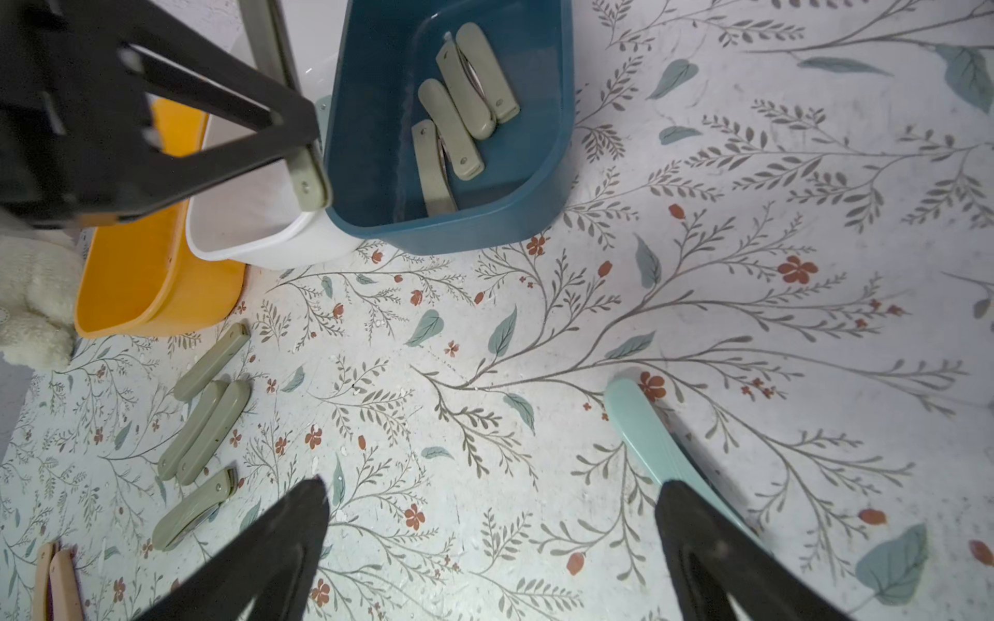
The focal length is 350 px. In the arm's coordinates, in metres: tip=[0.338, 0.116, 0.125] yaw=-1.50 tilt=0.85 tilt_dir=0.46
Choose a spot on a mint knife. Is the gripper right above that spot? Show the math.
Mint knife: at (645, 429)
Where the gripper would land: (575, 462)
Error right in the image ≈ 0.038 m
Error up in the image ≈ 0.016 m
Image right, in the arm's axes = (cos(yaw), sin(yaw)) = (cos(-1.50), sin(-1.50)) = (0.071, -0.997)
Image up, in the arm's axes = (-sin(yaw), cos(yaw)) = (0.997, 0.071)
Move = error right * image right + error up * image up = 0.038 * (0.071, -0.997) + 0.016 * (0.997, 0.071) = (0.019, -0.037) m
New position = tip + move = (0.338, 0.116) + (0.019, -0.037) = (0.357, 0.079) m
Length of the move = sqrt(0.019^2 + (-0.037)^2) = 0.042 m
Lined up (within 0.02 m)? 0.042 >= 0.02, so no
